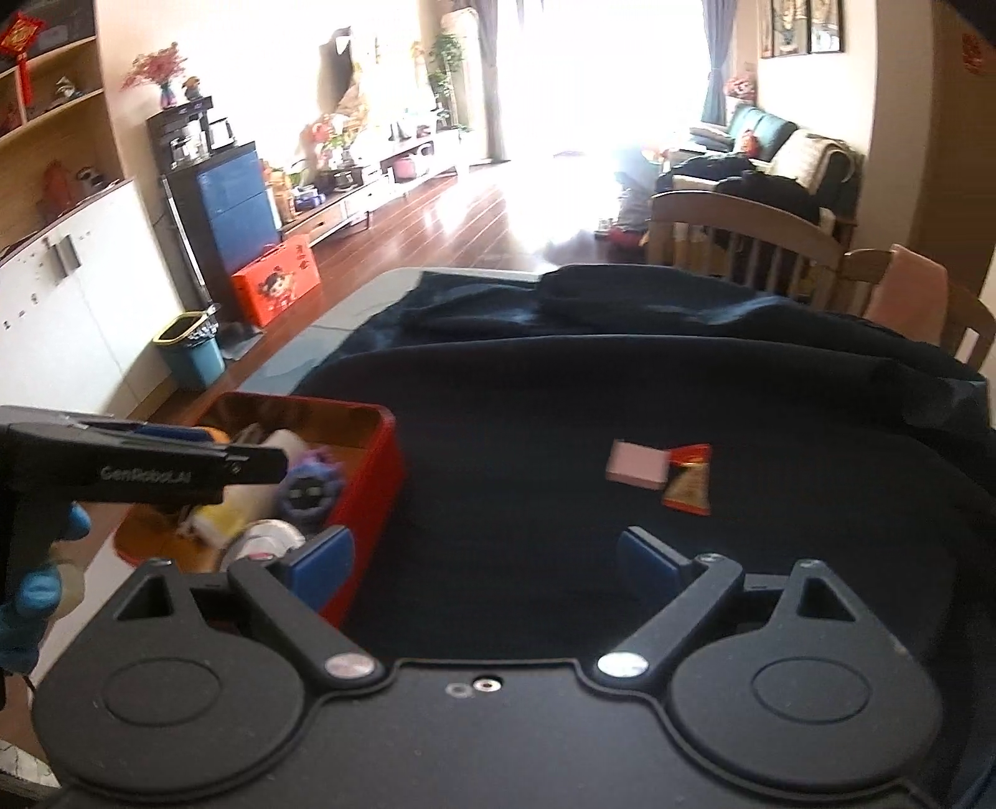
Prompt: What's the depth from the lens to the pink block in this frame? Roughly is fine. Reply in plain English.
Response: Estimated at 0.34 m.

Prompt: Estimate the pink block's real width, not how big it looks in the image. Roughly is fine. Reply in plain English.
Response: Approximately 0.05 m.

